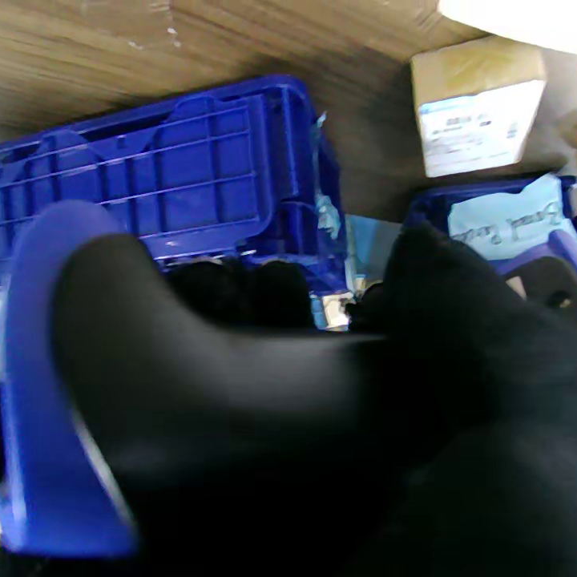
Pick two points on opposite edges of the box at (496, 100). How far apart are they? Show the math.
Physical size: about 8.2 cm
Edges: (417, 114), (542, 93)
Apparent size = sqrt((542 - 417)^2 + (114 - 93)^2) = 127 px
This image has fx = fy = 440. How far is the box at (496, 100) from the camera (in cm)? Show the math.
Distance = focal length * physical size / apparent size = 440 * 8.2 / 127 = 28.4 cm
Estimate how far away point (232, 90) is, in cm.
31.2
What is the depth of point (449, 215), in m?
0.54
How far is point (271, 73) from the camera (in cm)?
32.3
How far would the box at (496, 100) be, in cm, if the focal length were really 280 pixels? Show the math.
Distance = focal length * physical size / apparent size = 280 * 8.2 / 127 = 18.1 cm
